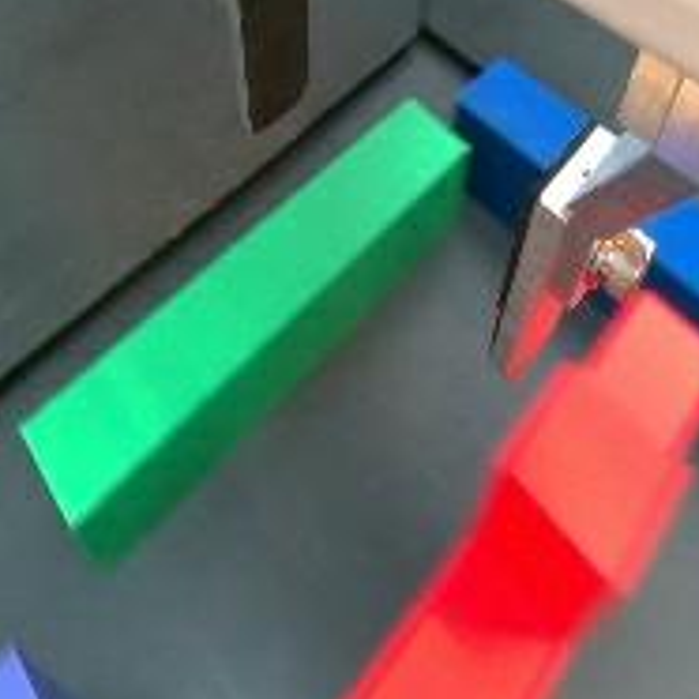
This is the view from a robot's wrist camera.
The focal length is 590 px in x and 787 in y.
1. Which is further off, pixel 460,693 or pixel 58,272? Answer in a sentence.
Pixel 58,272 is farther.
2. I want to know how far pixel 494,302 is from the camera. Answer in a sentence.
Pixel 494,302 sits about 27.4 centimetres away.
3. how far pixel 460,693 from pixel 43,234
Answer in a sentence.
The distance is about 21.1 centimetres.
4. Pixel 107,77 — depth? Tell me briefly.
Looks like 25.4 centimetres.
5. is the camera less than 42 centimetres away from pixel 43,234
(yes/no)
yes
